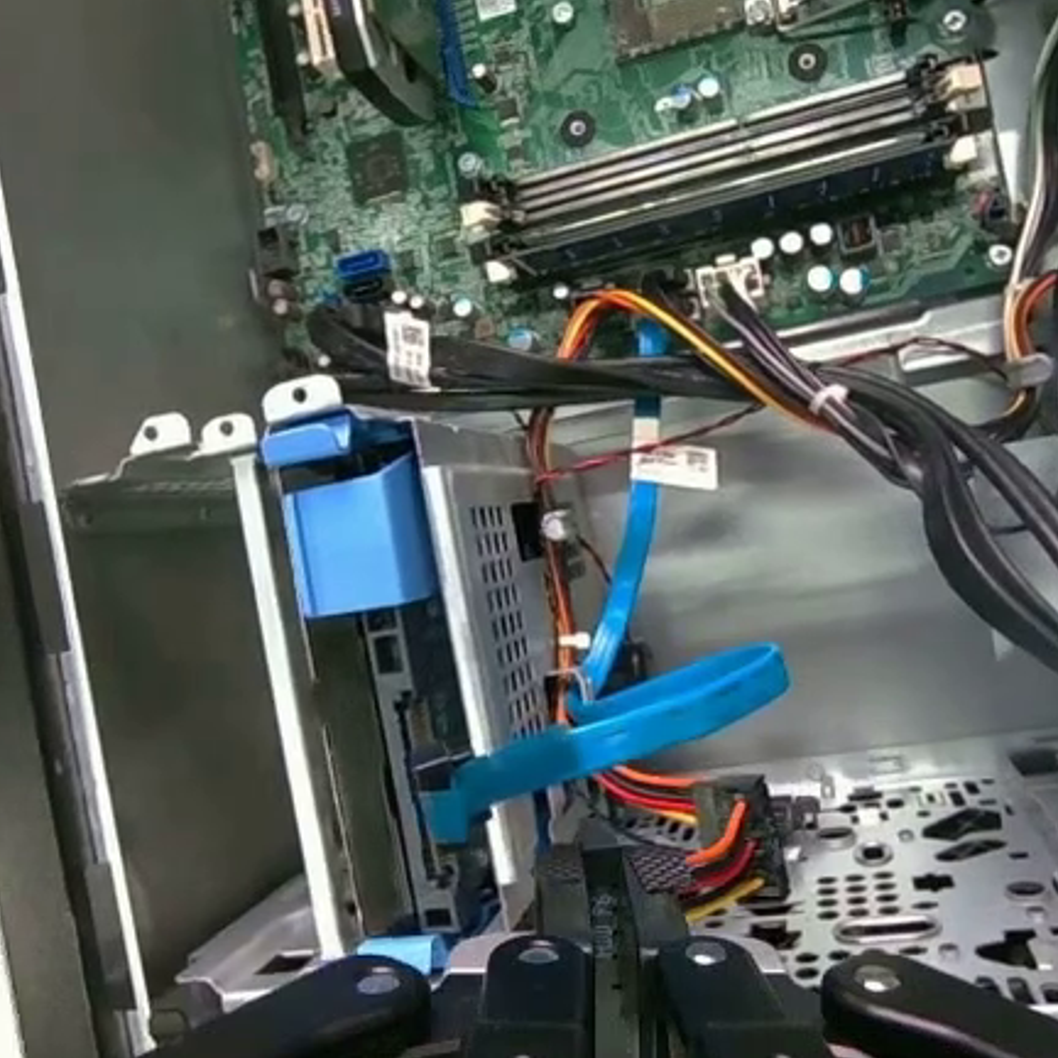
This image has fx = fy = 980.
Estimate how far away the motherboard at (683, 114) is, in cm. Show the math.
Actual size ≈ 24.8 cm
Endpoints: (249, 141), (985, 96)
Size in pixels = √((985 − 249)² + (141 − 96)²) = 737 px
Distance from the camera = focal length × actual size ÷ size in pixels = 980 × 24.8 ÷ 737 = 33.0 cm
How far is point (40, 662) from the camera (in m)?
0.201
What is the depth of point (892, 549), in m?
0.320
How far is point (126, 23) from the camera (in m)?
0.292
